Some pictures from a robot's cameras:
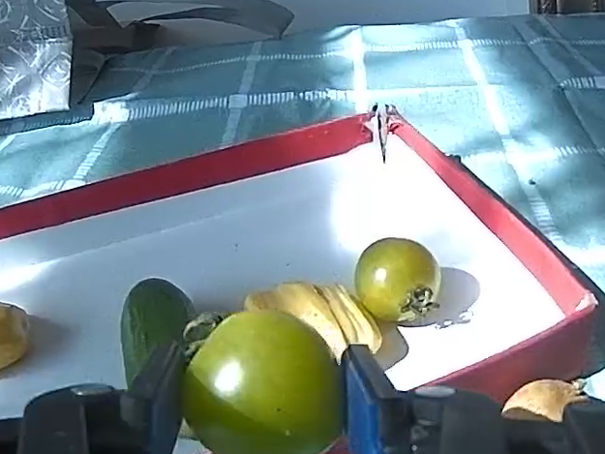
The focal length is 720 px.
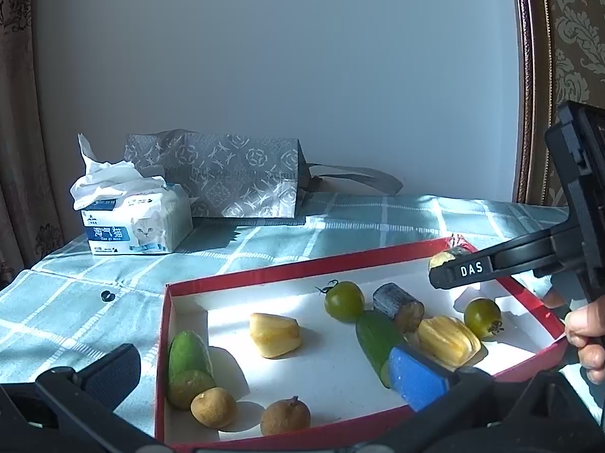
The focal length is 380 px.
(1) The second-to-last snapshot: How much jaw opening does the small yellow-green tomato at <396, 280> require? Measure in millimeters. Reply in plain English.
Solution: Close to 35 millimetres.
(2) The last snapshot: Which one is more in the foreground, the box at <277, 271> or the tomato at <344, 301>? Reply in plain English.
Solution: The tomato is in front.
